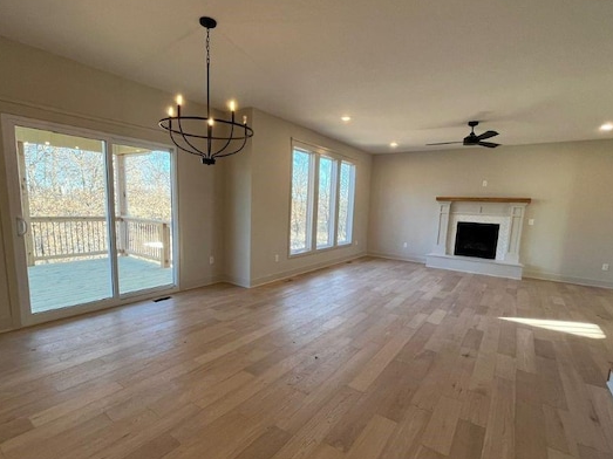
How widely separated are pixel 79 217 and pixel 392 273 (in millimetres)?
5268

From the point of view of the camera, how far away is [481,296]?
4777 mm

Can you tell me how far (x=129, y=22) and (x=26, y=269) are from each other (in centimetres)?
253

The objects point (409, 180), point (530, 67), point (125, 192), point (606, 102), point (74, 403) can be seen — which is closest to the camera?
point (74, 403)

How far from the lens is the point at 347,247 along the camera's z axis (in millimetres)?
7442

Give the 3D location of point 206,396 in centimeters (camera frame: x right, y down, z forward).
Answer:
(-69, 117, 205)

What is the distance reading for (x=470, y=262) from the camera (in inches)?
259

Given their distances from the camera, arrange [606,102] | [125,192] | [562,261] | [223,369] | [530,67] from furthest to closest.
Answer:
[562,261], [125,192], [606,102], [530,67], [223,369]

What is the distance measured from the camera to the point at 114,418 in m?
1.79

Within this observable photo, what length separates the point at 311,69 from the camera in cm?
325

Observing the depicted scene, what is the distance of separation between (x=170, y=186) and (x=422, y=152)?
226 inches

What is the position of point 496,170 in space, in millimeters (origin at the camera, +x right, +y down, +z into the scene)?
(4005, -1223, 6653)

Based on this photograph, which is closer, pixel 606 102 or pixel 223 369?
pixel 223 369

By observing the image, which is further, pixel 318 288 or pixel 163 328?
pixel 318 288

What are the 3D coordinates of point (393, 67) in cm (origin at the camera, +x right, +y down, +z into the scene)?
(84, -157, 313)

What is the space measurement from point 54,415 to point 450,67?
13.7 feet

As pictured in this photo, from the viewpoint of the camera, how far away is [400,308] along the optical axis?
4.05m

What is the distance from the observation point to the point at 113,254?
368 cm

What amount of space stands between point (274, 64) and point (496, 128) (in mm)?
3936

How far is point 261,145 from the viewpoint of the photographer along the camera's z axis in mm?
4789

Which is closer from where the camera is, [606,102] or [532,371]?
[532,371]

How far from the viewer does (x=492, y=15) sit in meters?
2.27

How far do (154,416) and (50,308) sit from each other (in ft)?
7.70
